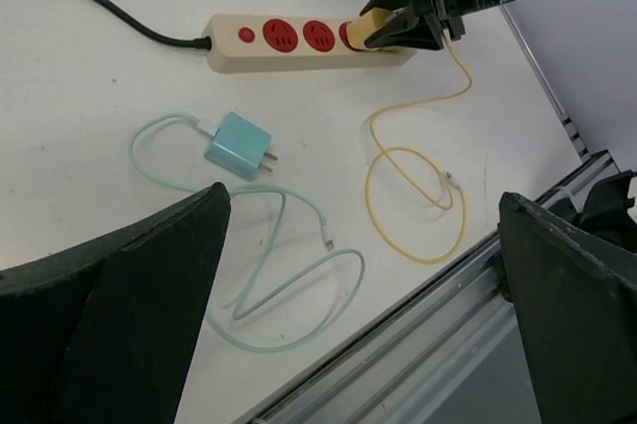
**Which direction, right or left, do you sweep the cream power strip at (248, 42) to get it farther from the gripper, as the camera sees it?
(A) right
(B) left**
(B)

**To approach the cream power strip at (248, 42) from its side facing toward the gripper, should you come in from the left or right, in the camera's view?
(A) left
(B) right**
(B)

